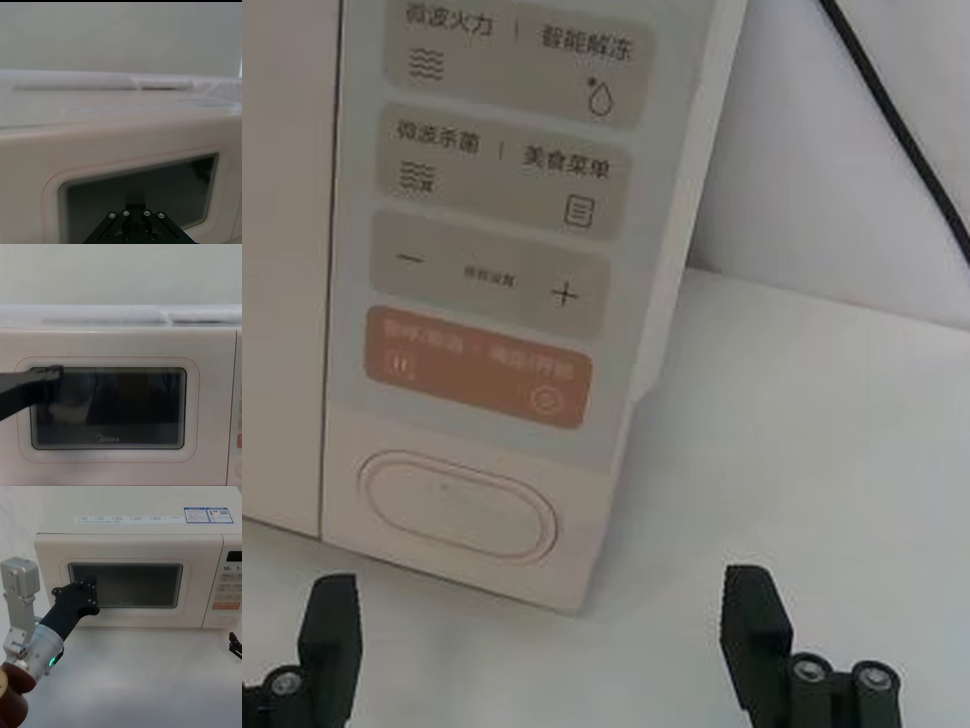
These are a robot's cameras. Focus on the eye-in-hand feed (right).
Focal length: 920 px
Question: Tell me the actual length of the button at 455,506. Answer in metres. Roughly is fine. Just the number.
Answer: 0.06

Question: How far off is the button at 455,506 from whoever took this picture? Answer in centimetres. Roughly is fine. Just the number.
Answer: 26

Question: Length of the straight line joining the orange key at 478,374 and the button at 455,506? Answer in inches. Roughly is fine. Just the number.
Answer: 2

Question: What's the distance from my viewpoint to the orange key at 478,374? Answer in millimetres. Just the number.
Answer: 234

